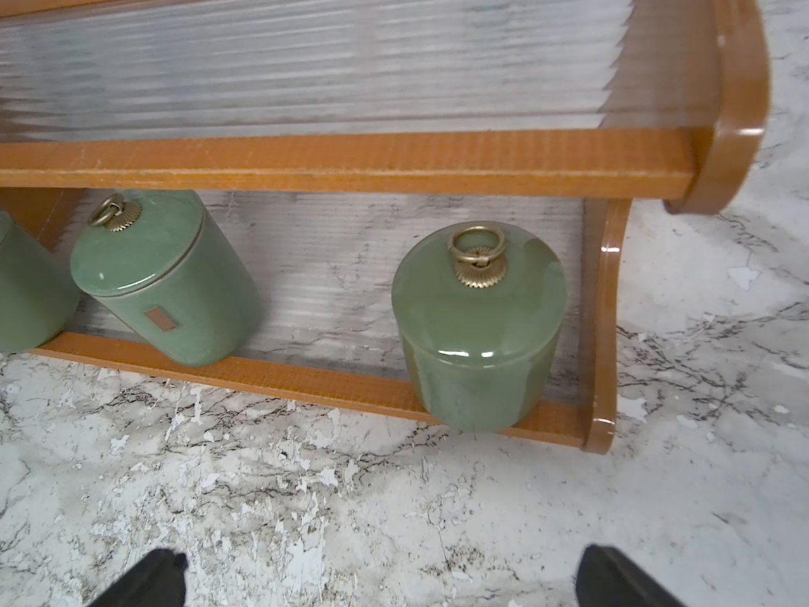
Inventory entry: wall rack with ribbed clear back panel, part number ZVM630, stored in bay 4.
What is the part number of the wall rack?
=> ZVM630
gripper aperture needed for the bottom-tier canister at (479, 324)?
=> 7.0 cm
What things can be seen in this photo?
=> Lidded jars, a wooden shelf unit, a marbled surface, gripper tips
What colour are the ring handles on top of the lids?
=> Gold
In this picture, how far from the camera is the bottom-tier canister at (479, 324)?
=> 17.2 cm
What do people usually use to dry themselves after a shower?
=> A towel
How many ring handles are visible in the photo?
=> Two
